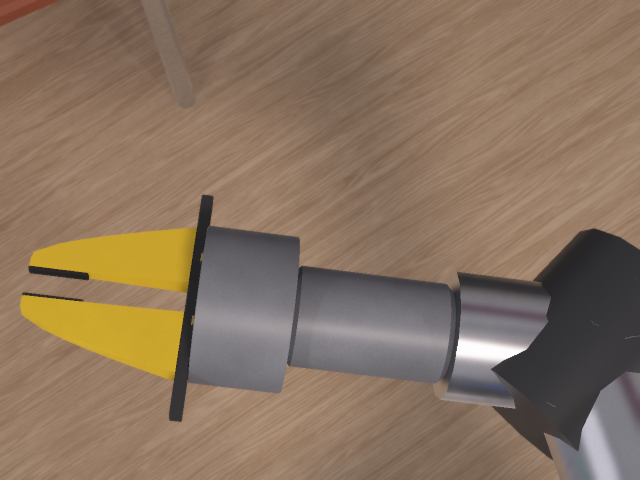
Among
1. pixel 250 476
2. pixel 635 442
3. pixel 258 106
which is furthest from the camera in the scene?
pixel 258 106

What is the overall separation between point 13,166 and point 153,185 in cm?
20.0

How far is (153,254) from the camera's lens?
1.784 ft

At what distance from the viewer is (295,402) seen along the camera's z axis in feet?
4.846

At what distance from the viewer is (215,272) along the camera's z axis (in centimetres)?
50.5

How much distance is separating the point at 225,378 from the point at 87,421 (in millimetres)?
1005

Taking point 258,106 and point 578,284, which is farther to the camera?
point 258,106

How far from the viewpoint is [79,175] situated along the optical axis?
5.099 ft

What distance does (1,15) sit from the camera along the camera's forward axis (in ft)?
3.674

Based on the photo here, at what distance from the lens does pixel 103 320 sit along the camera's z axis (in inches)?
20.63

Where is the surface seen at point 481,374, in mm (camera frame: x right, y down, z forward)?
(76, 63, 520)

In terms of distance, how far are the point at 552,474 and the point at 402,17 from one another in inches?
26.69

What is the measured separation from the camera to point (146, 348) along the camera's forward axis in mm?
519

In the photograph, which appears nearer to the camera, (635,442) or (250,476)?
(635,442)

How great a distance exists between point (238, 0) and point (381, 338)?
1177 millimetres

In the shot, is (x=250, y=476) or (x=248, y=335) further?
(x=250, y=476)

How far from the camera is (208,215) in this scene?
557 mm

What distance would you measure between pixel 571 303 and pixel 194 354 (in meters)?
0.179

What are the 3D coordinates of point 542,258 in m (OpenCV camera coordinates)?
(0.307, 0.025, 1.525)

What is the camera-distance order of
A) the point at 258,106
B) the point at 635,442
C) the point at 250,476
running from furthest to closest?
the point at 258,106
the point at 250,476
the point at 635,442

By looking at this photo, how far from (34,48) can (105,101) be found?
134mm

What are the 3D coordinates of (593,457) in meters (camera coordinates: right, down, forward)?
(0.124, 0.099, 0.502)

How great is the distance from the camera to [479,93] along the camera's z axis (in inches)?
62.33
